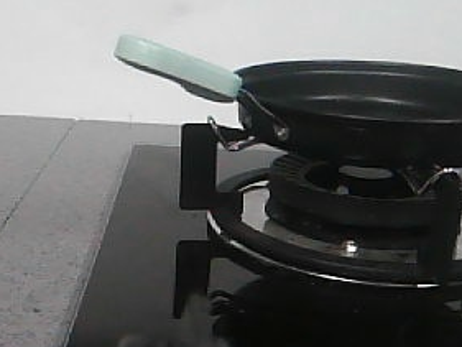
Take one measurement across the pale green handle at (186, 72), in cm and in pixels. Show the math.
Physical size ~ 6.3 cm
Edge pixels: (117, 44), (239, 93)
Size in the image = sqrt((239 - 117)**2 + (93 - 44)**2) = 131 px
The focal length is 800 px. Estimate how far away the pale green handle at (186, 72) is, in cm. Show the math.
Depth = focal length * physical size / size in the image = 800 * 6.3 / 131 = 38.5 cm
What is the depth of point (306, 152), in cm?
39.1
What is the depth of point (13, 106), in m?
0.73
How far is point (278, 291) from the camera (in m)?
0.39
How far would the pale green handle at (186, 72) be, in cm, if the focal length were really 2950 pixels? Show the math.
Depth = focal length * physical size / size in the image = 2950 * 6.3 / 131 = 141.9 cm
